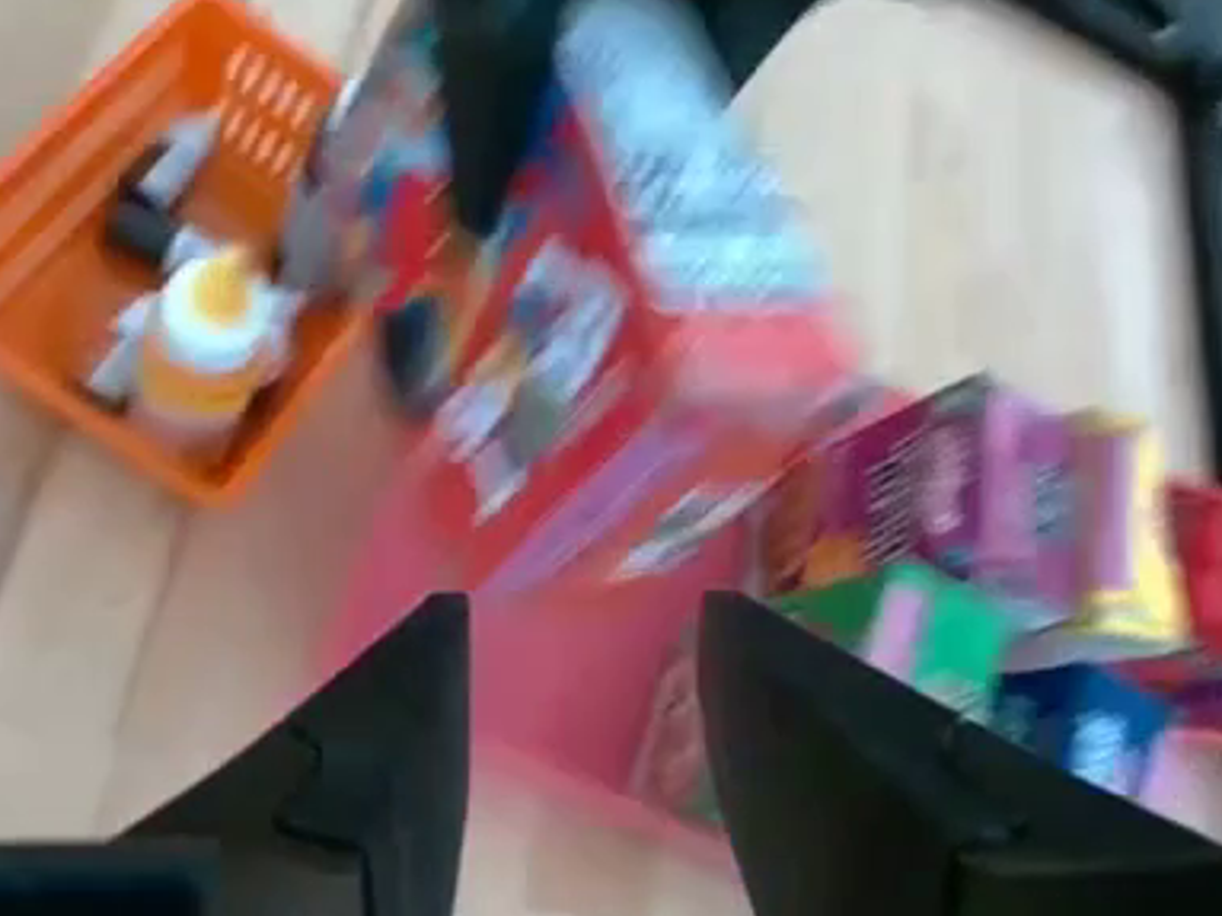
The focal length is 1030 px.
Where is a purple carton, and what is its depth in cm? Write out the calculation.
Location: (946, 477)
Edges: (819, 481), (1070, 510)
Apparent size = √((1070 - 819)² + (510 - 481)²) = 253 px
Actual size ≈ 8.2 cm
Depth = focal length · actual size / apparent size = 1030 · 8.2 / 253 = 33.4 cm
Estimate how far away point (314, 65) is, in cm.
35.2
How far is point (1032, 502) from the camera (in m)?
0.32
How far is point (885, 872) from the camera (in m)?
0.07
